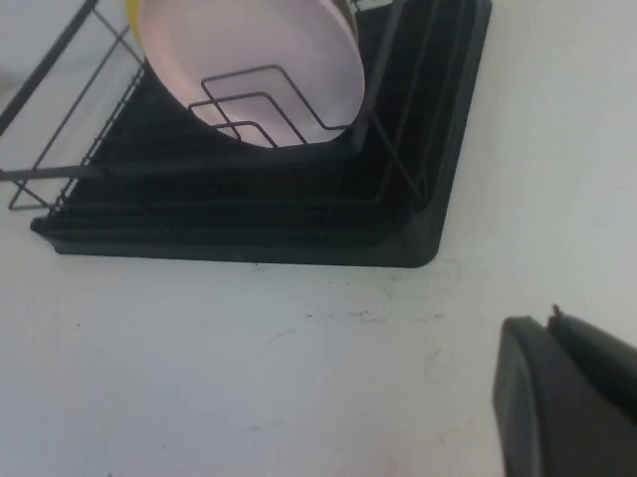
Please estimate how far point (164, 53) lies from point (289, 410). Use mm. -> 302 mm
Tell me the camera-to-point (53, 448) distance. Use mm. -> 494 mm
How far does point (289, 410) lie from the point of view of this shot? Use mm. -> 412 mm
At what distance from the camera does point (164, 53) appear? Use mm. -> 494 mm
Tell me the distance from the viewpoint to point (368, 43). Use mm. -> 581 mm
